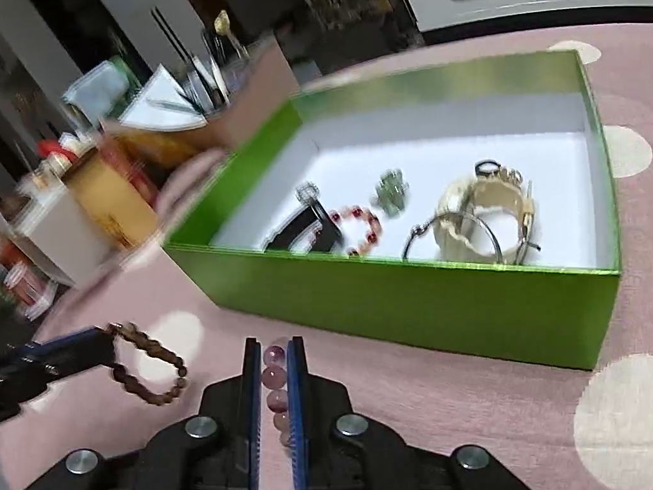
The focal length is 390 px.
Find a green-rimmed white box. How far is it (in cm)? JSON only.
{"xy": [527, 113], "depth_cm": 24.9}
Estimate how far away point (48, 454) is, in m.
0.286
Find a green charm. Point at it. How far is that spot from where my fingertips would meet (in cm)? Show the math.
Where the fingertips would meet: at (279, 357), depth ≈ 12.9 cm
Green charm: at (393, 191), depth ≈ 28.1 cm
Ahead = object depth − fingertip depth = 28.1 − 12.9 = 15.2 cm
Right of the fingertips ≈ 8.6 cm
Down from the fingertips ≈ -8.0 cm
Total distance = √(ahead² + right² + down²) = √(15.2² + 8.6² + (-8.0)²) = 19.2 cm
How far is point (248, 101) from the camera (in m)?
0.522
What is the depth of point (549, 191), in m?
0.217
